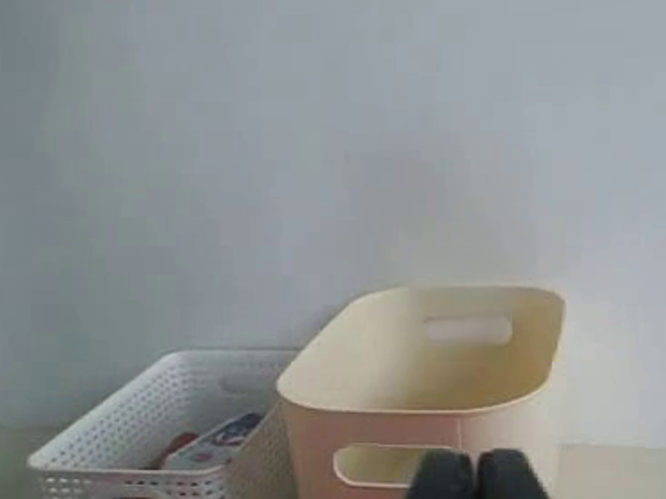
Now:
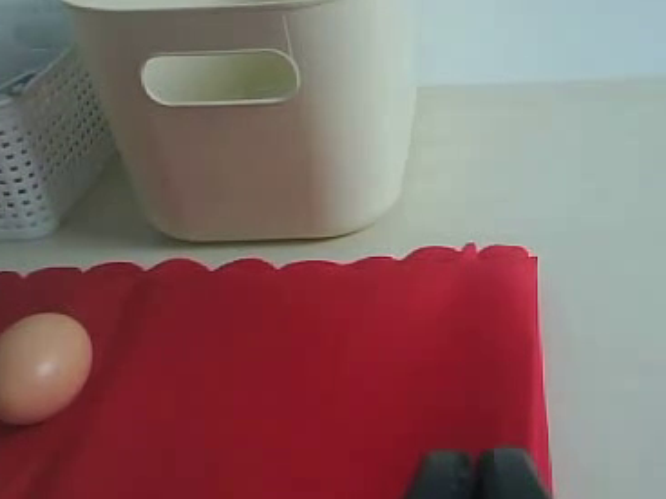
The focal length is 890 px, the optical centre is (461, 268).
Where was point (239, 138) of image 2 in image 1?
out of view
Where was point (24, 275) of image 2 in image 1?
out of view
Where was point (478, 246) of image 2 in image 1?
out of view
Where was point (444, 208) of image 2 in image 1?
out of view
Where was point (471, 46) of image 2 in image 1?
[610, 412]
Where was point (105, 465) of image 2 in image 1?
out of view
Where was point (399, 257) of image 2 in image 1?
out of view
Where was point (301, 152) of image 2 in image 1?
out of view
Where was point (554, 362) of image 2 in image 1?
out of view
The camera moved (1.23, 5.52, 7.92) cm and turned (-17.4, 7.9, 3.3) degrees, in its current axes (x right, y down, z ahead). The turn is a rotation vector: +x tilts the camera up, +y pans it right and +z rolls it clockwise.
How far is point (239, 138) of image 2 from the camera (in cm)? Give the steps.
Match in image 1: out of view, so can't triangulate
Depth by eye ≈ 47.6 cm
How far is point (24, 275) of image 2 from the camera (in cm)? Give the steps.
Match in image 1: out of view, so can't triangulate
Depth by eye ≈ 50.9 cm
